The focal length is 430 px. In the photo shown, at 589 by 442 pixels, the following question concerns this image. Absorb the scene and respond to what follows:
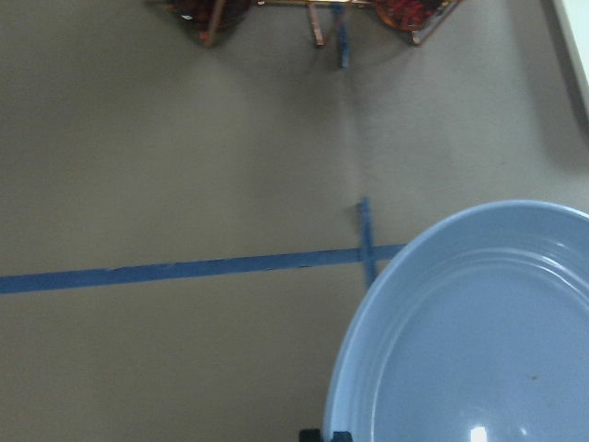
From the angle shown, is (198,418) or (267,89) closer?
(198,418)

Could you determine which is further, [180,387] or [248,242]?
[248,242]

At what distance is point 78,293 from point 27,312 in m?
0.027

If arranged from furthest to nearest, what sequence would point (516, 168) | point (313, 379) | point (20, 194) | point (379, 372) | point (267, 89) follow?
point (516, 168) → point (267, 89) → point (313, 379) → point (20, 194) → point (379, 372)

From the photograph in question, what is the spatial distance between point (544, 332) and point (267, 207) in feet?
0.579

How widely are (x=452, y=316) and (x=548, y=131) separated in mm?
281

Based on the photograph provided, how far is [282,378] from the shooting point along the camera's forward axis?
27.3cm

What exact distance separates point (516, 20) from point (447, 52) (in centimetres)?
10.1

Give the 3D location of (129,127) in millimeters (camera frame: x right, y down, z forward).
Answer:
(-106, -60, 281)

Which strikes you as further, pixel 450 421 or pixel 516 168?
pixel 516 168

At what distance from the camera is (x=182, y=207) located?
0.912ft

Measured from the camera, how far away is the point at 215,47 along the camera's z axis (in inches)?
12.25

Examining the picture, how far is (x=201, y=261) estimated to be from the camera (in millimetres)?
274

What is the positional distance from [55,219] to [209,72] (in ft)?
0.463

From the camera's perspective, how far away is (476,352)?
20.8 cm

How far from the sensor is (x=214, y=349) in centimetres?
26.3

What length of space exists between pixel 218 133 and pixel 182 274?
9.9 centimetres

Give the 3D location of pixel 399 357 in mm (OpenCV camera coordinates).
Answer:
(47, 61, 192)

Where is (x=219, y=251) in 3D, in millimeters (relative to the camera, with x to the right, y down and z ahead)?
(-49, 20, 279)

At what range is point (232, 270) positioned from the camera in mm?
279

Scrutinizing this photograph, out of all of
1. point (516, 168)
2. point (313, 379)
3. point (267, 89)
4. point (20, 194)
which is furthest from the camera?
point (516, 168)

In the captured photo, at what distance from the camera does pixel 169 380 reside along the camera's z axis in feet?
0.828

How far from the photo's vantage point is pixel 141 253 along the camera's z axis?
26.5 centimetres
